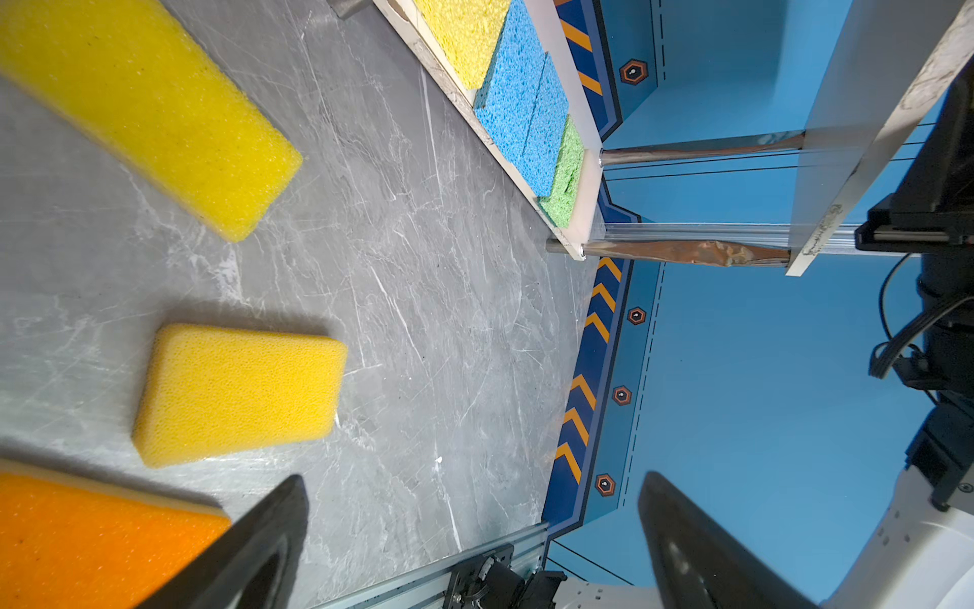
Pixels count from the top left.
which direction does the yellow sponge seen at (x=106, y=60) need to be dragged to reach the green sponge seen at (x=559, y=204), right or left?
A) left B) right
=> B
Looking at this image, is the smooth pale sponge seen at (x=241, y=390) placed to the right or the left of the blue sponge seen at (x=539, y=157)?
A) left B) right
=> A
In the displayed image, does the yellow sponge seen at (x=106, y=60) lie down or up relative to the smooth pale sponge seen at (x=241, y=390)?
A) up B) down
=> A
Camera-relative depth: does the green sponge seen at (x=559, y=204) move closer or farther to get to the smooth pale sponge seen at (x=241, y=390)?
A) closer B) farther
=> A
